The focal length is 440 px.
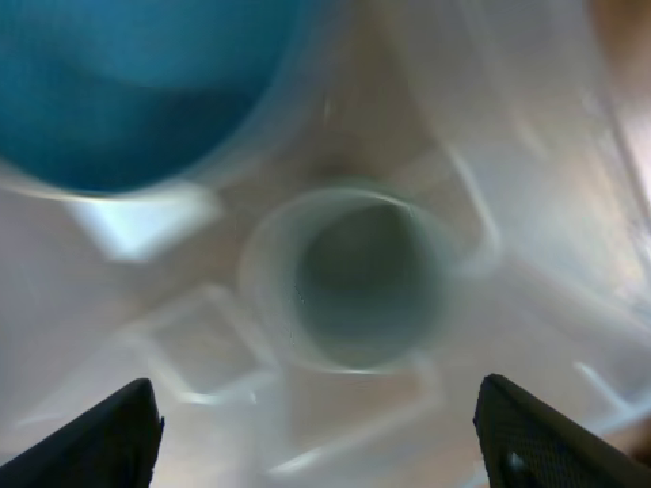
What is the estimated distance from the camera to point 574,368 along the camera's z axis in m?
0.314

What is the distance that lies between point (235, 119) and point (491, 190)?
0.159 m

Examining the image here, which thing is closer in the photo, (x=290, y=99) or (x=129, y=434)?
(x=129, y=434)

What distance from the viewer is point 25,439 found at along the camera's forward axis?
32.3cm

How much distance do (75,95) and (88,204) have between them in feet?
0.206

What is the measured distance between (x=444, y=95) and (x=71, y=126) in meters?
0.214

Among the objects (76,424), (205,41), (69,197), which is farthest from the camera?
(69,197)

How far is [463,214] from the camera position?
275mm

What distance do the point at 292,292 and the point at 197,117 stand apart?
122mm

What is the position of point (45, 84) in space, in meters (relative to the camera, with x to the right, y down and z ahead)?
(-0.155, -0.088, 0.241)

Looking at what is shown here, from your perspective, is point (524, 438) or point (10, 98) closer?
point (524, 438)

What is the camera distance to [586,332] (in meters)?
0.305

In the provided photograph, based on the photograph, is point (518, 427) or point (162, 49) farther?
point (162, 49)

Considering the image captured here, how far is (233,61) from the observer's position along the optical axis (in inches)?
9.49

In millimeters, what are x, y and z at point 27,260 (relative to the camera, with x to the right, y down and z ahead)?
(-190, 11, 277)

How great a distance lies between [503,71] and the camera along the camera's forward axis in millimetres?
248

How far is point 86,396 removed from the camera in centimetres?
31.1

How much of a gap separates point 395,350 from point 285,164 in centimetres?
14.7

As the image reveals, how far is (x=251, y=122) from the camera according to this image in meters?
0.253

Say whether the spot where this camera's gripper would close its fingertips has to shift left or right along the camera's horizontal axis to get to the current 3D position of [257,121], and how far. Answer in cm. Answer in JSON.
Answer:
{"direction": "left", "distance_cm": 3.8}

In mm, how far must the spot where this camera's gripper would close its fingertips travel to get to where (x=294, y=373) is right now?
223

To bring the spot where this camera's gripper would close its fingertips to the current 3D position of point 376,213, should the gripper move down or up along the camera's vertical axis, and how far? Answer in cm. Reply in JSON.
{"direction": "up", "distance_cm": 5.3}

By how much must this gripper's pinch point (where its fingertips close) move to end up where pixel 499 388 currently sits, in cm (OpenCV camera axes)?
(3.6, -0.6, -0.9)

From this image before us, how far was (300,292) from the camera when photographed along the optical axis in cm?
28.9

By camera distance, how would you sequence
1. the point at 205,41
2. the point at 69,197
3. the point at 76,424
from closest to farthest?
the point at 76,424 < the point at 205,41 < the point at 69,197

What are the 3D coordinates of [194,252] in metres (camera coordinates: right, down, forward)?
(-0.083, 0.006, 0.278)

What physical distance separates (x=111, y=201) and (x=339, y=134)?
14.3 cm
